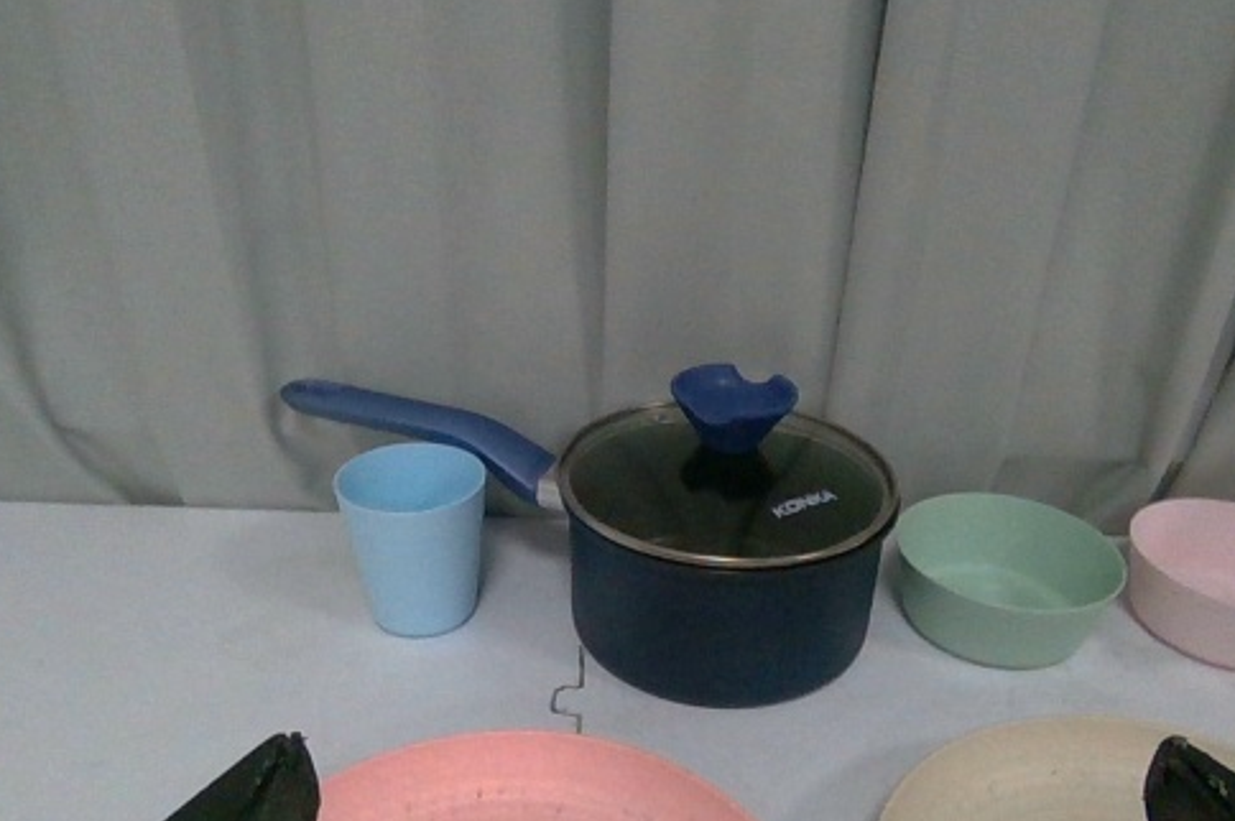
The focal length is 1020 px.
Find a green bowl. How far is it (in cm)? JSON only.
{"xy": [1006, 580], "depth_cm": 60.3}
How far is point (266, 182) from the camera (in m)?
0.53
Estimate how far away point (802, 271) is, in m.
0.54
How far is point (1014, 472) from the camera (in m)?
0.63
